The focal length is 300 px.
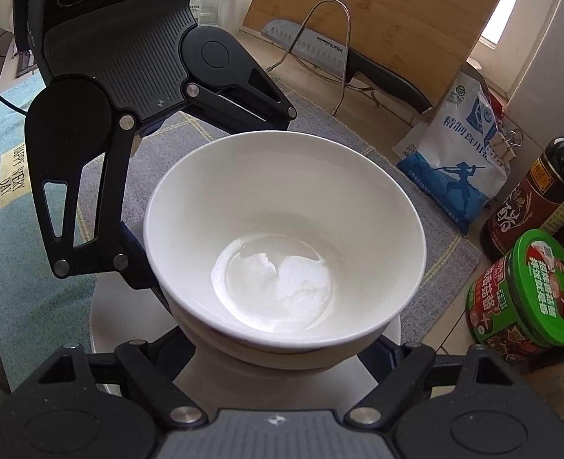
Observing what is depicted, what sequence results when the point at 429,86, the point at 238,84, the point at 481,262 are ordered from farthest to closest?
1. the point at 429,86
2. the point at 481,262
3. the point at 238,84

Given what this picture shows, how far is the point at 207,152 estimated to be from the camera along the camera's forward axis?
12.6 cm

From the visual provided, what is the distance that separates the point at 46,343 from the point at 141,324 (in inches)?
3.16

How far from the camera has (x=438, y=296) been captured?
237mm

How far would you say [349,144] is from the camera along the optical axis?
345 millimetres

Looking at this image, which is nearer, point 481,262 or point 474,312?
point 474,312

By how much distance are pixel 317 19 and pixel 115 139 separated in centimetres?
38.2

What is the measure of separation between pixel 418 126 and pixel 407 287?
0.323 meters

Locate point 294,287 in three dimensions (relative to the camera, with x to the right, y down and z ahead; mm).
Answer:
(5, 25, 133)

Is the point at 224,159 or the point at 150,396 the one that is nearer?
the point at 150,396

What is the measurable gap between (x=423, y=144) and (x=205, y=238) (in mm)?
289

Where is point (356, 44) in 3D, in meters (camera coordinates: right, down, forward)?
(0.098, -0.247, 0.346)

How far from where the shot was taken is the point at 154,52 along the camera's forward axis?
12.3cm

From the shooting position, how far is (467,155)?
27.9 cm

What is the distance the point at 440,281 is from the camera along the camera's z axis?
9.72 inches

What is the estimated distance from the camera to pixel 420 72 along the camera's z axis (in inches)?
12.18

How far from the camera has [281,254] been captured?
142mm

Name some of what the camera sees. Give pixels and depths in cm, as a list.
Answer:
- white plate [124,323]: 16.5 cm
- knife [352,62]: 34.7 cm
